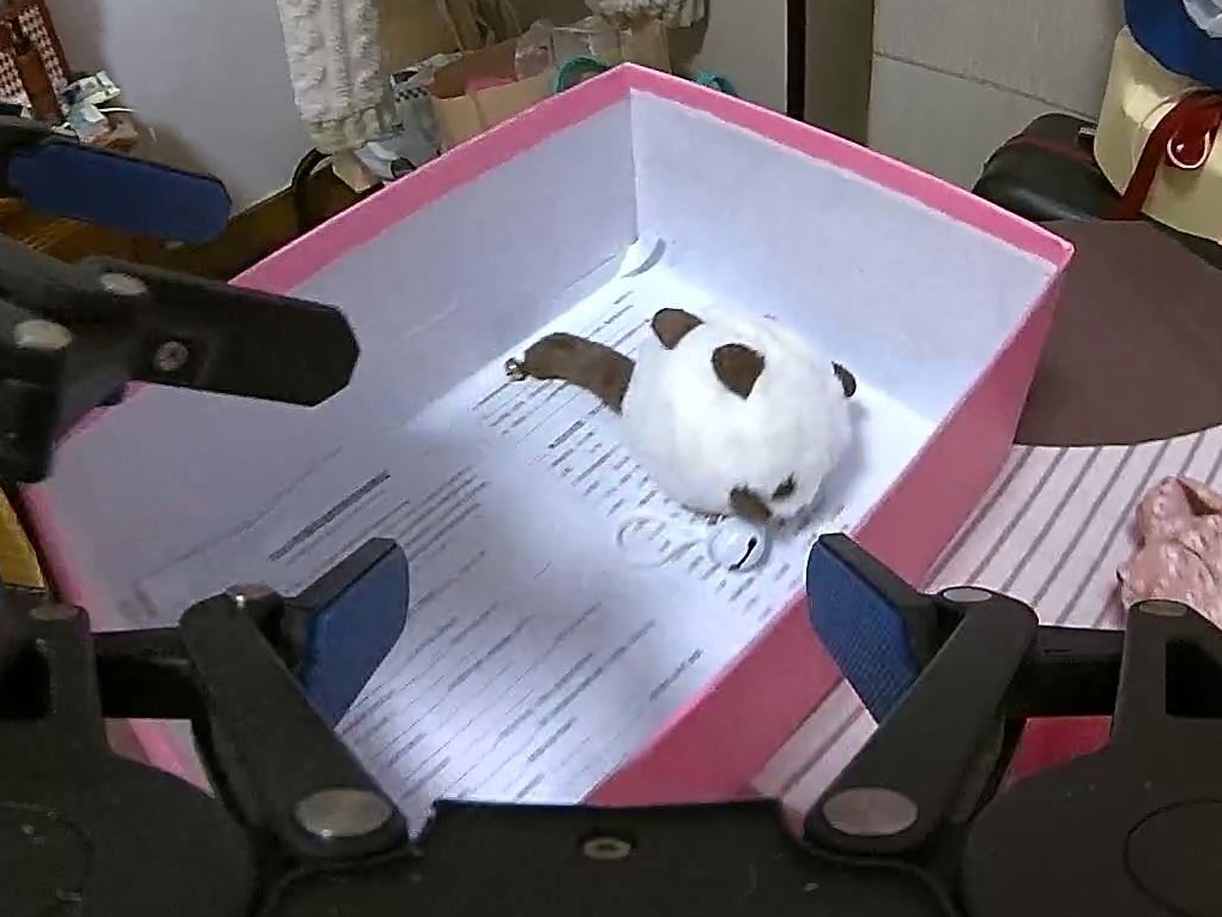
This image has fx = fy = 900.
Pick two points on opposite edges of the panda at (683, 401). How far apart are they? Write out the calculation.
Physical size ≈ 6.4 cm
Endpoints: (639, 464), (744, 314)
Apparent size = sqrt((744 - 639)^2 + (464 - 314)^2) = 183 px
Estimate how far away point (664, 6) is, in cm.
116.6
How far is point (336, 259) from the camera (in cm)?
30.6
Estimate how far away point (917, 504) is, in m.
0.229
